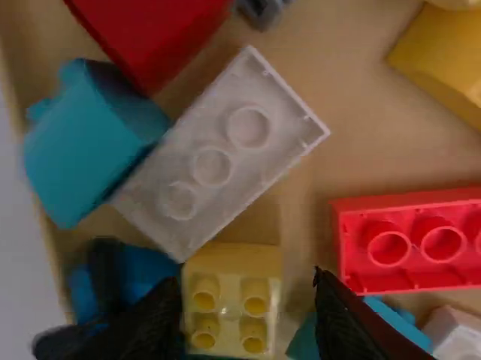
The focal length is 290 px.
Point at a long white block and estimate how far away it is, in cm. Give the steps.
Location: (225, 154)
Opposite edges: (144, 233), (290, 87)
Apparent size = √((290 - 144)² + (233 - 87)²) = 206 px
Real size ≈ 6.5 cm
Depth = focal length · real size / apparent size = 290 · 6.5 / 206 = 9.2 cm
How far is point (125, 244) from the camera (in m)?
0.11
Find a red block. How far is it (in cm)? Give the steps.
Location: (413, 240)
Opposite edges: (406, 194), (414, 291)
Apparent size = √((414 - 406)² + (291 - 194)²) = 97 px
Real size ≈ 3.1 cm
Depth = focal length · real size / apparent size = 290 · 3.1 / 97 = 9.3 cm
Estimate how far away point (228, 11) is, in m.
0.08
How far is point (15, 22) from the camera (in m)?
0.09
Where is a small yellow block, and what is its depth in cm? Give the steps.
Location: (231, 291)
Opposite edges: (182, 297), (278, 303)
Apparent size = √((278 - 182)² + (303 - 297)²) = 96 px
Real size ≈ 2.9 cm
Depth = focal length · real size / apparent size = 290 · 2.9 / 96 = 8.8 cm
